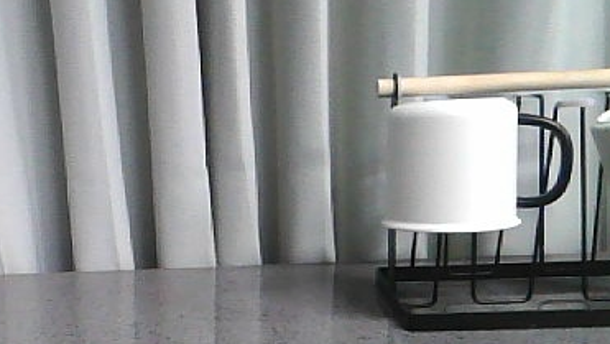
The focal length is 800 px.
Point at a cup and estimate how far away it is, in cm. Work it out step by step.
Pixel: (449, 147)
Opposite edges: (477, 97), (477, 231)
Span in pixels = 231 − 97 = 134 px
True span ≈ 8.9 cm
Distance = focal length × true span ÷ span in pixels = 800 × 8.9 ÷ 134 = 53.1 cm
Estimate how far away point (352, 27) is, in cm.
78.2
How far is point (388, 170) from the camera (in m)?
0.587
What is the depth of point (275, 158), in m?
0.810
